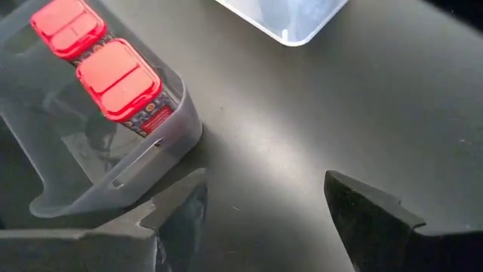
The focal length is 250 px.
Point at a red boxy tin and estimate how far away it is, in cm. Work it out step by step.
Pixel: (121, 82)
Endpoints: (100, 108), (152, 70)
Apparent size = √((152 - 100)² + (108 - 70)²) = 64 px
Actual size ≈ 4.8 cm
Distance = focal length · actual size / apparent size = 250 · 4.8 / 64 = 18.8 cm
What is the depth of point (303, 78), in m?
0.267
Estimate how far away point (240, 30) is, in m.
0.298
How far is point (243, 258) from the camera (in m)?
0.217
